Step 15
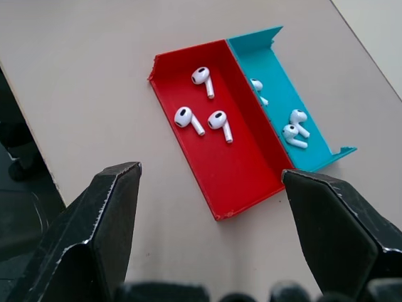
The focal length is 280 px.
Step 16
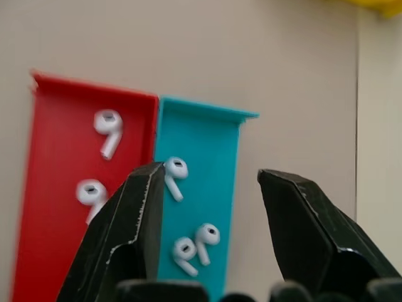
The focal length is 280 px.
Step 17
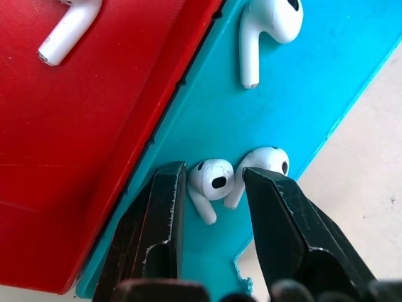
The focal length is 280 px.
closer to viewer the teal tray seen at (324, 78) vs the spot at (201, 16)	The spot at (201, 16)
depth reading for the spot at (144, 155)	79 mm
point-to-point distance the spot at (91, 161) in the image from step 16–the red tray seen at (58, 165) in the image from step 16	21 mm
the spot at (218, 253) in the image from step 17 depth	123 mm
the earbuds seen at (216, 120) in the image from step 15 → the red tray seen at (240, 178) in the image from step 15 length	57 mm
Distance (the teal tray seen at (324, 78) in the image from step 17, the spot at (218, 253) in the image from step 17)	84 mm
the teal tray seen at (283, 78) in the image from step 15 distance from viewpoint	312 mm
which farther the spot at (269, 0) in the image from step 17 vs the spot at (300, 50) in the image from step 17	The spot at (300, 50) in the image from step 17
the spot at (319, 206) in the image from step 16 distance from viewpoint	71 mm
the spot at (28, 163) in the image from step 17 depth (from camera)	100 mm
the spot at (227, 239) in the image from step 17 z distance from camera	120 mm
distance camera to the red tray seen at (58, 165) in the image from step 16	182 mm
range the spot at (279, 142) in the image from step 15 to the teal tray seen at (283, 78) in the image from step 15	96 mm
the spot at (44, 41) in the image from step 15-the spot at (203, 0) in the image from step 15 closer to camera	The spot at (44, 41) in the image from step 15
